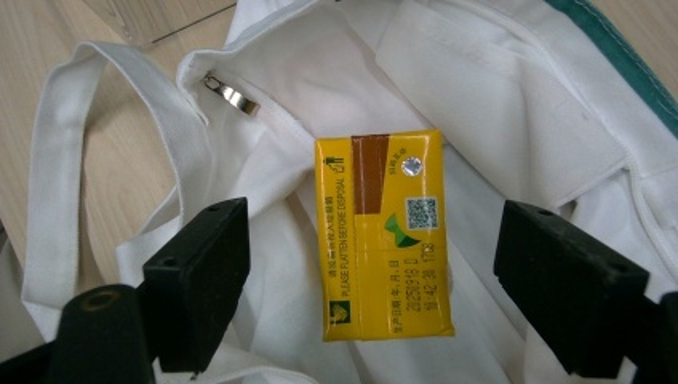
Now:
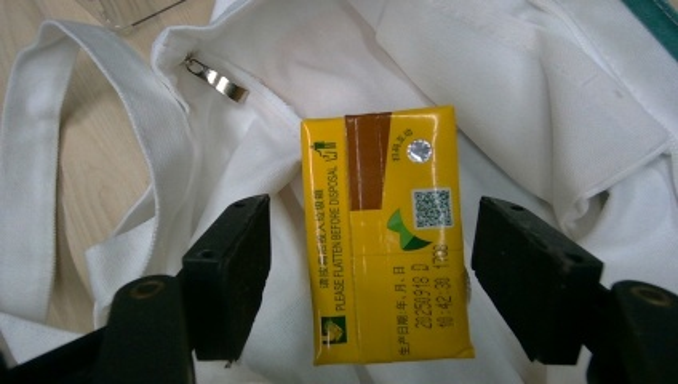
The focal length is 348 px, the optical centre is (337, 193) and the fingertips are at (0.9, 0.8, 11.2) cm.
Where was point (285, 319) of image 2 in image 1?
[290, 311]
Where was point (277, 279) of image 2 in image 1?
[283, 275]
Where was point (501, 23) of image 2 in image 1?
[486, 50]
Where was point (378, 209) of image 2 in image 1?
[378, 213]
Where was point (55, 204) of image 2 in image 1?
[78, 205]
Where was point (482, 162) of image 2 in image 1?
[469, 173]
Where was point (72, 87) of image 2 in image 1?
[96, 98]
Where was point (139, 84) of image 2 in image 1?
[166, 99]
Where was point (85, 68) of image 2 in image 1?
[108, 80]
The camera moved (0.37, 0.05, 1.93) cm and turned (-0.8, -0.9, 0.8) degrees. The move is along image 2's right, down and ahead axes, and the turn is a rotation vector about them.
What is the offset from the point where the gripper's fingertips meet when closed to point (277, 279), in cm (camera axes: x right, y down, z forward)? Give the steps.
Same point in image 1: (283, 275)
Lens distortion: small
With the camera's turn undone = (283, 275) rotated by (0.8, 0.9, -0.8) degrees = (290, 270)
Disparity in x = 290 - 277 = 13 px
Pixels from centre = 290 - 337 = -47 px
Depth = (focal length * move right - pixels from centre * move ahead) / disparity = (348 * 0.37 - (-47) * 1.93) / 13 = (128.76 - (-90.71)) / 13 = 219.47 / 13 = 16.9 cm
Right of the camera = (x - centre x) * depth / focal length = (277 - 337) * 16.9 / 348 = -2.9 cm
Down from the camera = (y - centre y) * depth / focal length = (279 - 193) * 16.9 / 348 = 4.2 cm
Offset = (right, down, depth) - fingertips = (-2.9, 4.2, 16.9) - (0.9, 0.8, 11.2) = (-3.8, 3.4, 5.7) cm
Between the fingers? no
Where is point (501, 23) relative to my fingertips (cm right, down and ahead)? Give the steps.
Same point in image 1: (486, 50)
Lens distortion: small
With the camera's turn undone = (486, 50) rotated by (0.8, 0.9, -0.8) degrees = (491, 41)
Disparity in y = 41 - 23 = 18 px
Pixels from centre = 41 - 193 = -152 px
Depth = (focal length * move down - pixels from centre * move ahead) / disparity = (348 * 0.05 - (-152) * 1.93) / 18 = (17.4 - (-293.36)) / 18 = 310.76 / 18 = 17.3 cm
Right of the camera = (x - centre x) * depth / focal length = (501 - 337) * 17.3 / 348 = 8.2 cm
Down from the camera = (y - centre y) * depth / focal length = (23 - 193) * 17.3 / 348 = -8.5 cm
Offset = (right, down, depth) - fingertips = (8.2, -8.5, 17.3) - (0.9, 0.8, 11.2) = (7.3, -9.3, 6.1) cm
Between the fingers? no
